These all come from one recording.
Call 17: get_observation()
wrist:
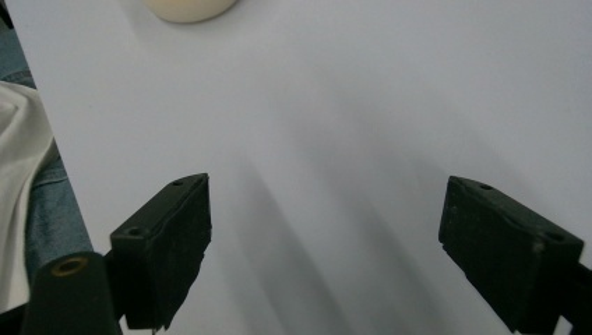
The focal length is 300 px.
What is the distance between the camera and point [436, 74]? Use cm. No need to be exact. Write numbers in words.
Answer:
fifteen centimetres
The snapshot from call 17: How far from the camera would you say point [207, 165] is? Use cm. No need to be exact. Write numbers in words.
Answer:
fourteen centimetres
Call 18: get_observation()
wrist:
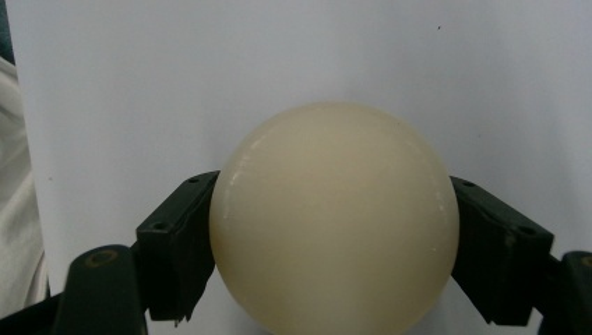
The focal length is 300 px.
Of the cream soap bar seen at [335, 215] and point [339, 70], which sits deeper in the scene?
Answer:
point [339, 70]
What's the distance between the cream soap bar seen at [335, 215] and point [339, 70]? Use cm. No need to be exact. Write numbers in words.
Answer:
six centimetres
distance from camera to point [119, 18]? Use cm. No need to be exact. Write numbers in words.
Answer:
twelve centimetres
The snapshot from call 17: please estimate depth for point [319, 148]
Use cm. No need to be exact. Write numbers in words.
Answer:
fourteen centimetres
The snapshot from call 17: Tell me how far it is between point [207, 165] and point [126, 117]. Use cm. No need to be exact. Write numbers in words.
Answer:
five centimetres
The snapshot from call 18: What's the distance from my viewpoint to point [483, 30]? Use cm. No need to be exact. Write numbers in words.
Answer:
eleven centimetres
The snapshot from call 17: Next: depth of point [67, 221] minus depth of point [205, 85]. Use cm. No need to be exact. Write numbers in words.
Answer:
seven centimetres
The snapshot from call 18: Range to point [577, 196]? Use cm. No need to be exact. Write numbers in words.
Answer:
ten centimetres
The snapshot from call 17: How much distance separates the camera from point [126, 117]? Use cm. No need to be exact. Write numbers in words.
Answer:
fifteen centimetres
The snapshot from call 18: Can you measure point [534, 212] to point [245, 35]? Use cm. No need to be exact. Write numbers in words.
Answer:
twelve centimetres
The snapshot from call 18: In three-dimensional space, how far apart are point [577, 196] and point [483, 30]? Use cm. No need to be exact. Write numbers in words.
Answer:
seven centimetres
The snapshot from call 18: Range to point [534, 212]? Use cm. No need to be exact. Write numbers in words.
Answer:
ten centimetres
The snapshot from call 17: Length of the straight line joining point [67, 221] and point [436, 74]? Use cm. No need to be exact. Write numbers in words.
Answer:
twenty-seven centimetres
